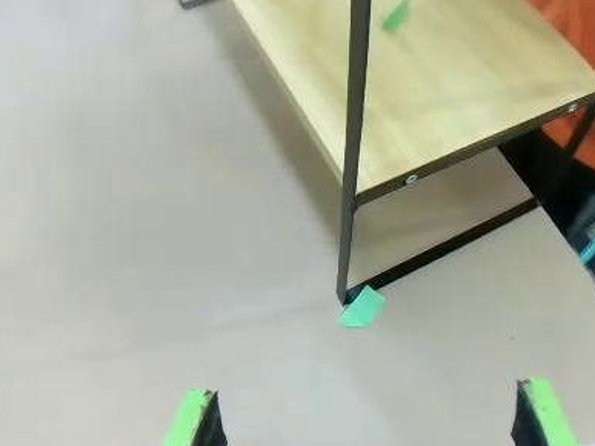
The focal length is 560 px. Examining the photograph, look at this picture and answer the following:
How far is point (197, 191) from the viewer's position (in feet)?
1.656

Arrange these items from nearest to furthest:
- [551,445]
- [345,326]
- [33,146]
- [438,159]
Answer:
[551,445] → [438,159] → [345,326] → [33,146]

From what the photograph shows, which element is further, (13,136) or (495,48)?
(13,136)

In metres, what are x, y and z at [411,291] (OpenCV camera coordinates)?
(0.089, 0.054, 0.433)

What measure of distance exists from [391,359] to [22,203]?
394 millimetres

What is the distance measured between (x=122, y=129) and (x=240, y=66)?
0.138 m

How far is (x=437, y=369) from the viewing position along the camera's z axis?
40.1 cm

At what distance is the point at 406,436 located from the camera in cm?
38.1

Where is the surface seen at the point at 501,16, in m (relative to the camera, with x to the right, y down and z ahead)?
(0.135, -0.139, 0.340)

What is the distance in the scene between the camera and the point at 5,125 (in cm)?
58.6

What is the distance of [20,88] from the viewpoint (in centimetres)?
60.9

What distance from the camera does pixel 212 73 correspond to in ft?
1.871

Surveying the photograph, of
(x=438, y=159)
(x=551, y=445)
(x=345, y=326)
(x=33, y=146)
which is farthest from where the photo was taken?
(x=33, y=146)

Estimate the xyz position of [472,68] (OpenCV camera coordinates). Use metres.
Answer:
(0.106, -0.095, 0.322)

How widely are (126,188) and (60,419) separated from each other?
0.726 ft

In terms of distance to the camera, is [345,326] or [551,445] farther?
[345,326]

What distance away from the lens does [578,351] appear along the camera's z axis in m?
0.390

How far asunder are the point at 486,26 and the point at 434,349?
0.236 meters

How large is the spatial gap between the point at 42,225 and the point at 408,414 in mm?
381

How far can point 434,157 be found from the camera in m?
0.296

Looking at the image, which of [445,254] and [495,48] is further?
[445,254]

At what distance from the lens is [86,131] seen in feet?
1.839

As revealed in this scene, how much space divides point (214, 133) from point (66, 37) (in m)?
0.275
